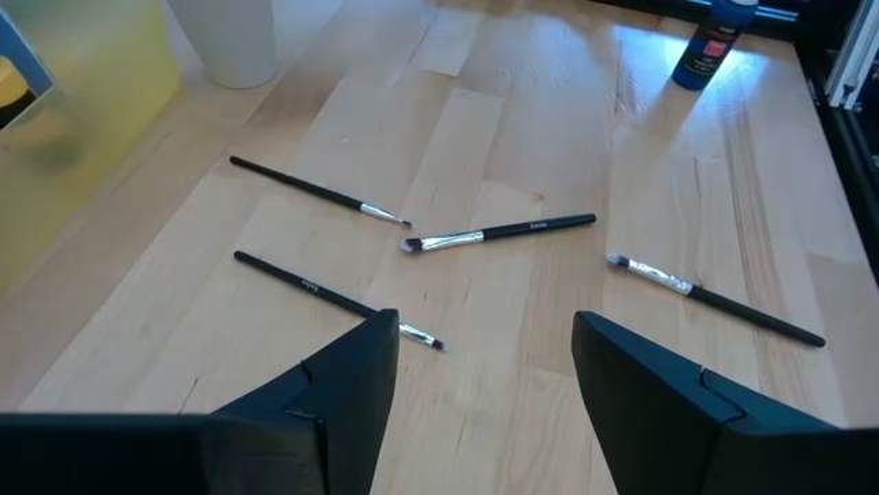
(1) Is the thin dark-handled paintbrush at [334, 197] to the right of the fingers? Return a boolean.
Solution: False
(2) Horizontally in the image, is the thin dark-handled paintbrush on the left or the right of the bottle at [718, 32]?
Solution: left
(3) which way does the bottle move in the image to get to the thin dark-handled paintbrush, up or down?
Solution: down
